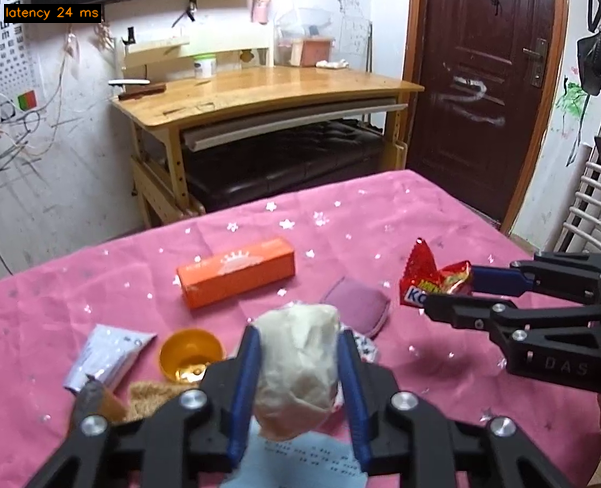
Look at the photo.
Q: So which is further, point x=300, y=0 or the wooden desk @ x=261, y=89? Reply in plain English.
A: In terms of distance to the camera, between point x=300, y=0 and the wooden desk @ x=261, y=89 the larger belongs to point x=300, y=0.
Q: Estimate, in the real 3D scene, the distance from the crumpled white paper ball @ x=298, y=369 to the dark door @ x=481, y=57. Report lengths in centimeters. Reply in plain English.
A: Measured point to point, the crumpled white paper ball @ x=298, y=369 and the dark door @ x=481, y=57 are 195.2 cm apart.
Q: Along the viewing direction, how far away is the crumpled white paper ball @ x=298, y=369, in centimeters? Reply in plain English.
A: The estimated depth of the crumpled white paper ball @ x=298, y=369 from the camera is 10.8 cm.
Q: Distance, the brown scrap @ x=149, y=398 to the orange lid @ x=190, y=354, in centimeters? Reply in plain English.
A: The distance separating the brown scrap @ x=149, y=398 and the orange lid @ x=190, y=354 is roughly 4.8 cm.
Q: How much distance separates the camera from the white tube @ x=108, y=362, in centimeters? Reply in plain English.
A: In this image, the depth of the white tube @ x=108, y=362 is roughly 16.9 cm.
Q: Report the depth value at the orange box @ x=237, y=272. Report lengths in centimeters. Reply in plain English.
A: The estimated depth of the orange box @ x=237, y=272 from the camera is 24.3 cm.
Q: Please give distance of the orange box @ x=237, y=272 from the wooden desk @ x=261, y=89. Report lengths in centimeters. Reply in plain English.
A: The wooden desk @ x=261, y=89 lies at a distance from the orange box @ x=237, y=272 of about 86.9 cm.
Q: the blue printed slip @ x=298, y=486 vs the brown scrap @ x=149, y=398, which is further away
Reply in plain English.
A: Comparing how far the blue printed slip @ x=298, y=486 and the brown scrap @ x=149, y=398 are from the camera, the farther is the brown scrap.
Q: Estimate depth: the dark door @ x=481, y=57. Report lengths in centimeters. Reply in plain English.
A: The distance between the lens and the dark door @ x=481, y=57 is 140.3 cm.
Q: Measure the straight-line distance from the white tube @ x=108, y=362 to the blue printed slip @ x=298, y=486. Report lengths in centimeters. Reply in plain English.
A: Going straight from the white tube @ x=108, y=362 to the blue printed slip @ x=298, y=486 covers 13.3 cm.
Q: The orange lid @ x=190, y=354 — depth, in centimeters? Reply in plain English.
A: The z-distance from the camera to the orange lid @ x=190, y=354 is 19.7 cm.
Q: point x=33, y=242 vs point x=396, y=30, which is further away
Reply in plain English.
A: Of point x=33, y=242 and point x=396, y=30, the camera is farther from point x=396, y=30.
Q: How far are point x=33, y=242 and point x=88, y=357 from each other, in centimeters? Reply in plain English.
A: Point x=88, y=357 lies at a distance from point x=33, y=242 of about 142.4 cm.
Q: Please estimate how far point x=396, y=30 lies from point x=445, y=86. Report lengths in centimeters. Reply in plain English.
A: The Euclidean distance from point x=396, y=30 to point x=445, y=86 measures 46.0 cm.
